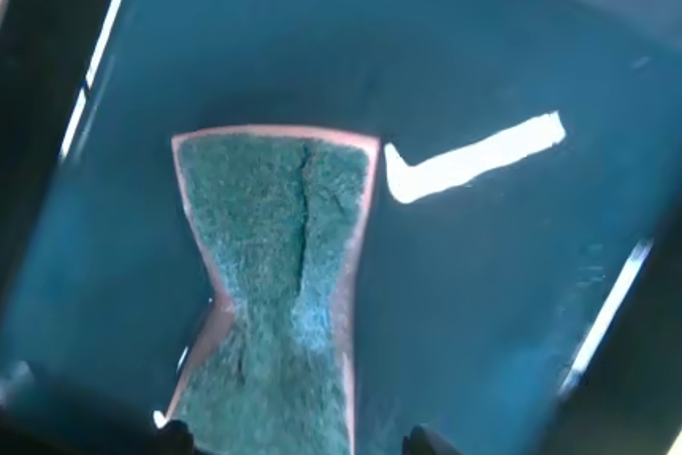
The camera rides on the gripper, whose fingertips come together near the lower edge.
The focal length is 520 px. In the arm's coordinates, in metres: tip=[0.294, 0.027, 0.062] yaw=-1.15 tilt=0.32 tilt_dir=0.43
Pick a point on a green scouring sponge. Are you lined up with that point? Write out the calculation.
Green scouring sponge: pixel (267, 281)
Where the gripper would land: (297, 369)
Error right in the image ≈ -0.008 m
Error up in the image ≈ 0.023 m
Image right, in the arm's axes = (cos(yaw), sin(yaw)) = (cos(-1.15), sin(-1.15)) = (0.408, -0.913)
Image up, in the arm's axes = (-sin(yaw), cos(yaw)) = (0.913, 0.408)
Move = error right × image right + error up × image up = -0.008 × (0.408, -0.913) + 0.023 × (0.913, 0.408) = (0.018, 0.017) m
New position = tip + move = (0.294, 0.027) + (0.018, 0.017) = (0.312, 0.044) m
Distance to move = √(0.018² + 0.017²) = 0.025 m
Lined up (within 0.02 m)? 0.025 ≥ 0.02, so no
